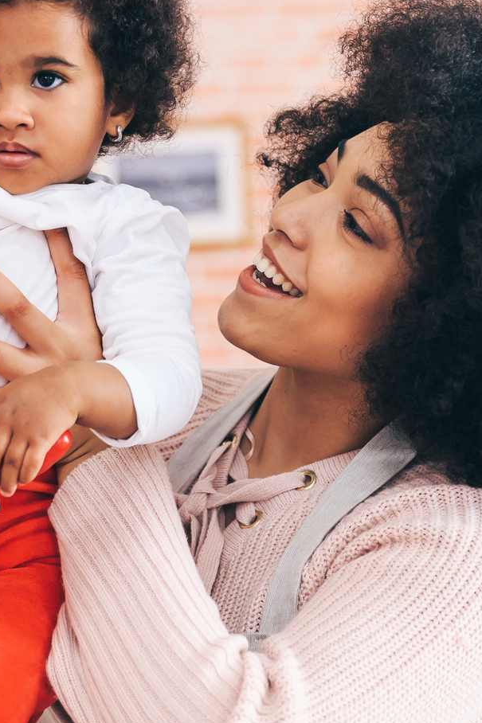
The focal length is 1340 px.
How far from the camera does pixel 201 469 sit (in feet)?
4.65

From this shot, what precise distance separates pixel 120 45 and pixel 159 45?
5cm

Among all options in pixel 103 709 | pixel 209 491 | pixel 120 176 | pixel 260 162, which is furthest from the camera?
pixel 120 176

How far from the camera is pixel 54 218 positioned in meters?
1.33

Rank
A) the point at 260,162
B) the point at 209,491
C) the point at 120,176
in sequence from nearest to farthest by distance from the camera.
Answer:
the point at 209,491
the point at 260,162
the point at 120,176

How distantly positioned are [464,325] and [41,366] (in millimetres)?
408

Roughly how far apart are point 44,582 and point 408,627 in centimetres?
35

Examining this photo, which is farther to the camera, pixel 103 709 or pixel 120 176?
pixel 120 176

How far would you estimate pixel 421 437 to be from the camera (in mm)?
1331

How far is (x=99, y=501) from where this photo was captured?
1225 millimetres

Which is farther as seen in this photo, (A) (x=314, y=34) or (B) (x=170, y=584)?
(A) (x=314, y=34)

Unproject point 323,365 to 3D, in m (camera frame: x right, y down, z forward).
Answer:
(0.08, 0.00, 1.34)

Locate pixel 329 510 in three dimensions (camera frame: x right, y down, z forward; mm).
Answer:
(83, 139, 1275)

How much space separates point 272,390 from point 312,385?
75 mm

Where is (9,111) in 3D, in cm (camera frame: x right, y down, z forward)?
(-23, -25, 132)

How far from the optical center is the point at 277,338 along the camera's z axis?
131cm

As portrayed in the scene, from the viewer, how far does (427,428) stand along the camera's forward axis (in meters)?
1.32

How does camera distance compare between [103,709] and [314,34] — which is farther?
[314,34]

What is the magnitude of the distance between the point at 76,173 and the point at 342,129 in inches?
13.1

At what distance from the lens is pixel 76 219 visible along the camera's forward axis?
4.39 ft

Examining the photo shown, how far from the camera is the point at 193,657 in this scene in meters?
1.09

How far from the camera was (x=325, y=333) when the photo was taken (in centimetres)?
132

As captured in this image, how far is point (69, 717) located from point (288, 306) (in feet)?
1.44
